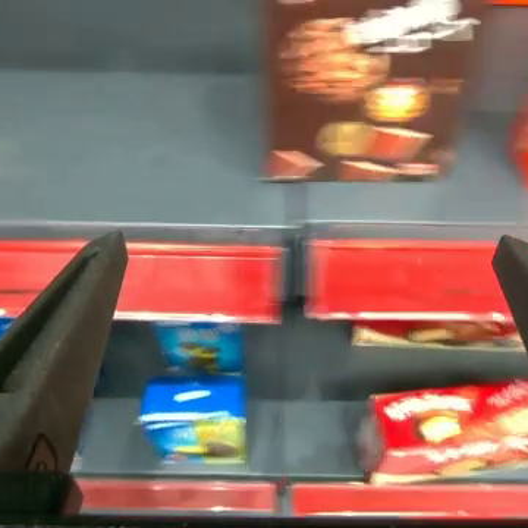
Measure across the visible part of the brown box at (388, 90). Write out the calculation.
Real span ≈ 8.1 cm
Opposite edges: (269, 90), (461, 90)
Span in the image = 461 - 269 = 192 px
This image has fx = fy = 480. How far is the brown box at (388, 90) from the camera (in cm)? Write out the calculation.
Depth = focal length × real span / span in the image = 480 × 8.1 / 192 = 20.2 cm
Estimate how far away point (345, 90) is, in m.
0.200
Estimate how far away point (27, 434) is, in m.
0.072
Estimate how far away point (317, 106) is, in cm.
20.6
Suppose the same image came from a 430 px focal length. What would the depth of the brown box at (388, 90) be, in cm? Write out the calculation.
Depth = focal length × real span / span in the image = 430 × 8.1 / 192 = 18.1 cm
